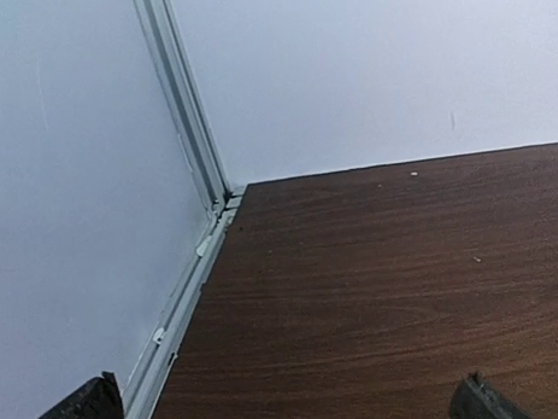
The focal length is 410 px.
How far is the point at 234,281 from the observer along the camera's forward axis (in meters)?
0.349

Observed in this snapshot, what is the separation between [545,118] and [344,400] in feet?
1.343

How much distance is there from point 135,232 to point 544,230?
1.212 ft

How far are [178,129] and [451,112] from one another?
0.329m

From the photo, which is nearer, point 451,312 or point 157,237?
point 451,312

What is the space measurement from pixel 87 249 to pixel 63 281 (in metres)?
0.039

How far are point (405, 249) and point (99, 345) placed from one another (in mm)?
260

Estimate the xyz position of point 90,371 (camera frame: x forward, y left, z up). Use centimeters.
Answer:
(26.5, 14.0, -12.1)

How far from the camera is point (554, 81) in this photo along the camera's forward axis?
0.387 metres

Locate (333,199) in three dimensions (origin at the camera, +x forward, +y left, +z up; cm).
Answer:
(42.6, -5.7, 1.0)

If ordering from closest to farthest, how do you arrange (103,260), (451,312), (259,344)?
(451,312) < (259,344) < (103,260)

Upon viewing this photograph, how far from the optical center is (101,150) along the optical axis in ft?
1.092

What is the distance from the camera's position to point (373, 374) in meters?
0.234

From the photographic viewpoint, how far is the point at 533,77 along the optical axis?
39.2cm

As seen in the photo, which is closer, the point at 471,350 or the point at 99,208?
the point at 471,350

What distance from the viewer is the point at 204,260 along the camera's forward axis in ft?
1.334

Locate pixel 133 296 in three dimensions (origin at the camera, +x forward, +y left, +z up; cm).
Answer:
(34.0, 13.0, -7.8)

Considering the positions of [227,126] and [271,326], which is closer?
[271,326]

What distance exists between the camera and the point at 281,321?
0.294 meters

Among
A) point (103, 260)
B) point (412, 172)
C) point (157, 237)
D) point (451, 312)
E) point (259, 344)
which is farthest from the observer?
point (412, 172)

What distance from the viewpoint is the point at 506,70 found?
15.62 inches

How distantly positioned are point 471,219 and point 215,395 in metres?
0.260

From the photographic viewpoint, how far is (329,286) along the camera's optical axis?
0.315 meters
